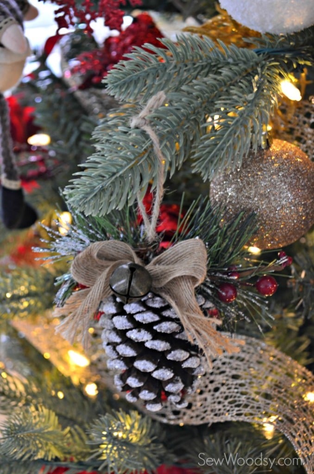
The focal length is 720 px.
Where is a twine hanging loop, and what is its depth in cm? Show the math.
Position in the image: (161, 161)
Edge pixels: (151, 97), (153, 241)
Apparent size = √((153 − 151)² + (241 − 97)²) = 144 px
Real size ≈ 8.4 cm
Distance from the camera = focal length × real size ÷ apparent size = 720 × 8.4 ÷ 144 = 42.0 cm
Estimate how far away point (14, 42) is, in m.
0.475
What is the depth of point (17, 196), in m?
0.576
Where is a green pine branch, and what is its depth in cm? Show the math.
Position in the image: (177, 120)
Edge pixels: (66, 194), (283, 54)
Apparent size = √((283 − 66)² + (194 − 54)²) = 258 px
Real size ≈ 15.3 cm
Distance from the camera = focal length × real size ÷ apparent size = 720 × 15.3 ÷ 258 = 42.7 cm
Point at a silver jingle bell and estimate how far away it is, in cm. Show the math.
Position in the image: (130, 282)
Edge pixels: (109, 283), (152, 280)
Apparent size = √((152 − 109)² + (283 − 280)²) = 43 px
Real size ≈ 2.5 cm
Distance from the camera = focal length × real size ÷ apparent size = 720 × 2.5 ÷ 43 = 41.9 cm
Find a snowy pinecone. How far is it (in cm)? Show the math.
Position in the image: (149, 351)
Edge pixels: (115, 296), (181, 408)
Apparent size = √((181 − 115)² + (408 − 296)²) = 130 px
Real size ≈ 7.8 cm
Distance from the camera = focal length × real size ÷ apparent size = 720 × 7.8 ÷ 130 = 43.2 cm
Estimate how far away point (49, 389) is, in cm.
58.4
